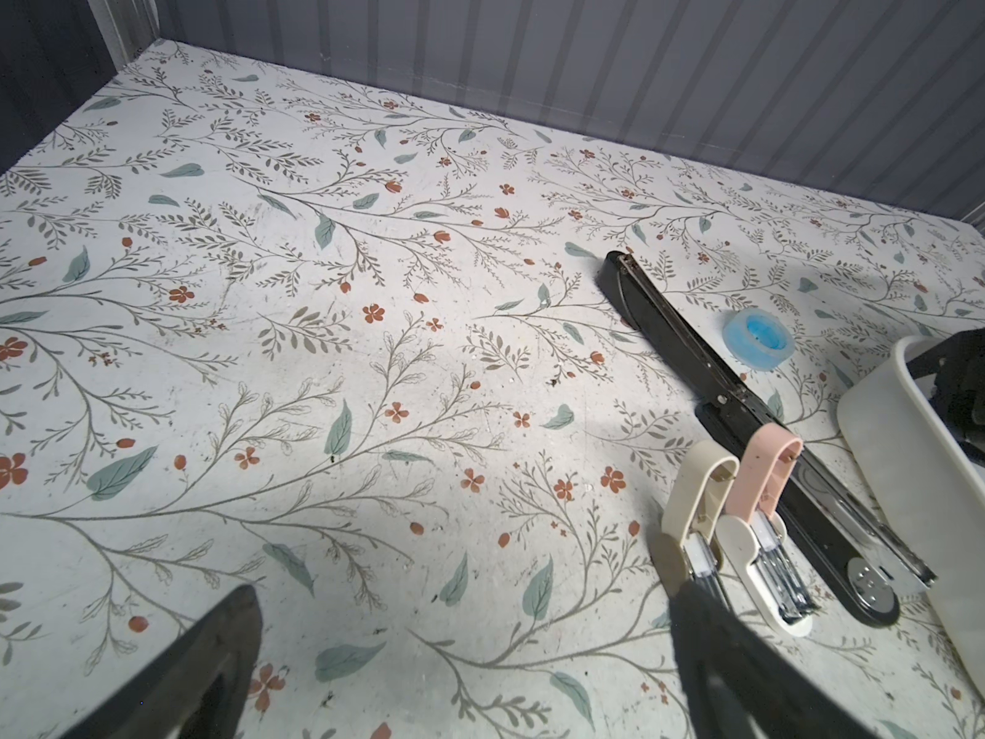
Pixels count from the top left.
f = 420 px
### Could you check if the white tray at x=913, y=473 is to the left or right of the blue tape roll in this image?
Right

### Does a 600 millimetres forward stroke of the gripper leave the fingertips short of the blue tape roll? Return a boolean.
False

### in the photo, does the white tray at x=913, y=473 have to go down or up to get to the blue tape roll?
Up

